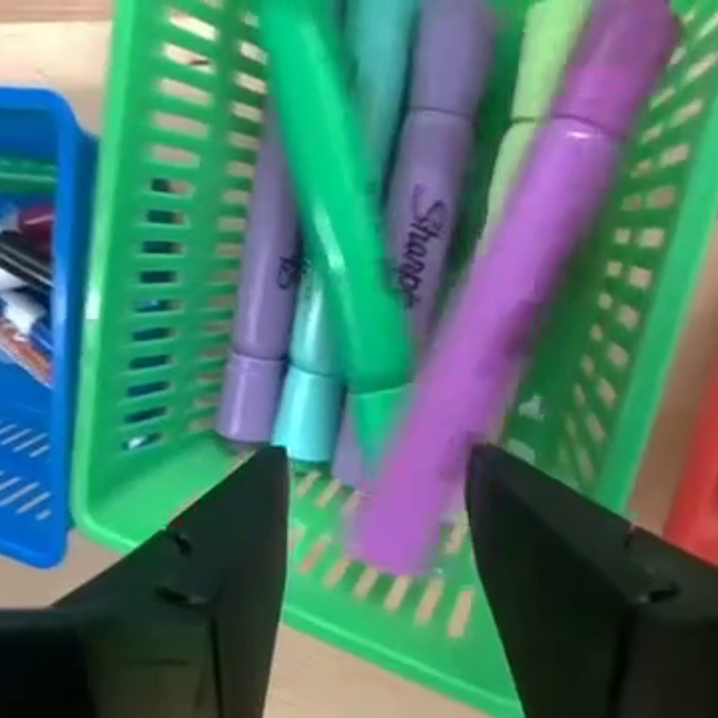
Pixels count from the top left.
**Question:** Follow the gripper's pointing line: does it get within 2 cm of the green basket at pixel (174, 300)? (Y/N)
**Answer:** N

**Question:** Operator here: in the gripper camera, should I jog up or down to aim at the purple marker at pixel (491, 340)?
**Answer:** up

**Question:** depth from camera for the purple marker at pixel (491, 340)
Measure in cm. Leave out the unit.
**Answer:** 12.6

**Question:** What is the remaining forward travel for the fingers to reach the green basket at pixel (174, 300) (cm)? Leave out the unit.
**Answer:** 5.9

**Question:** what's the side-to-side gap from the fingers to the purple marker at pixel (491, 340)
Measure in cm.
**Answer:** 2.2 to the right

